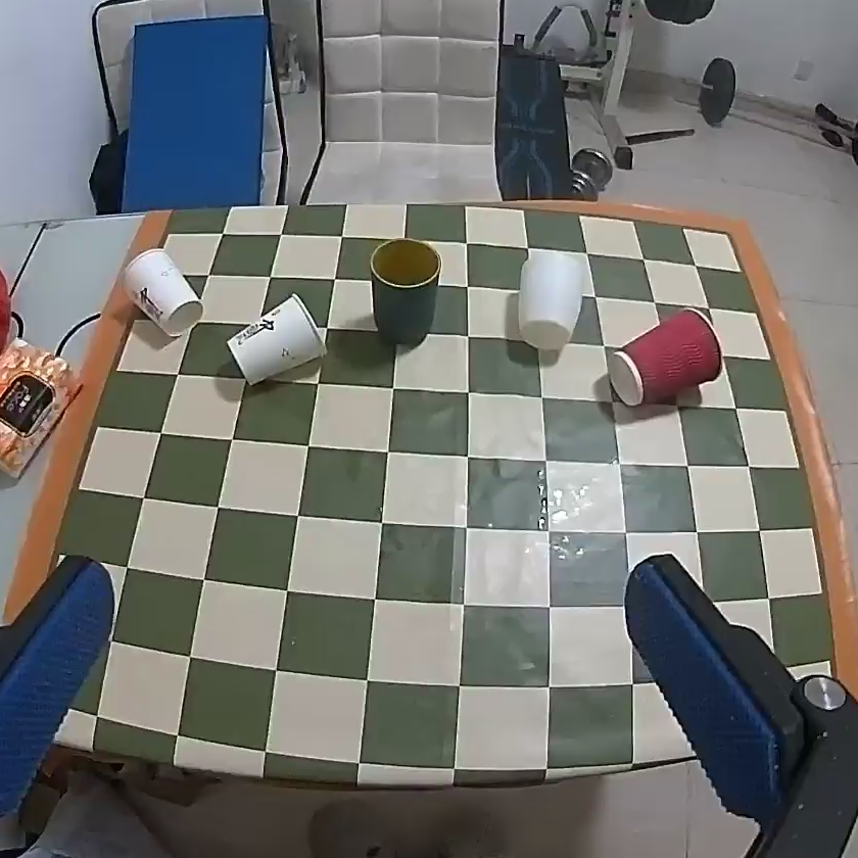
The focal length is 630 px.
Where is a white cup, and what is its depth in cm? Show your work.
Pixel: (546, 298)
Endpoints: (539, 351), (558, 250)
Apparent size = √((558 - 539)² + (351 - 250)²) = 103 px
True size ≈ 11.8 cm
Depth = focal length · true size / apparent size = 630 · 11.8 / 103 = 72.2 cm
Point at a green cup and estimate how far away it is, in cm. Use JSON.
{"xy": [406, 291], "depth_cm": 63.3}
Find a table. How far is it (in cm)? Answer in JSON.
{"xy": [815, 463], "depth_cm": 60.8}
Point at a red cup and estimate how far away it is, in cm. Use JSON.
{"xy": [666, 358], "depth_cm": 62.5}
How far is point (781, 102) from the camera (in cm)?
232.3
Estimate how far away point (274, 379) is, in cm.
69.8
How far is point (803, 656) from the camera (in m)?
0.49
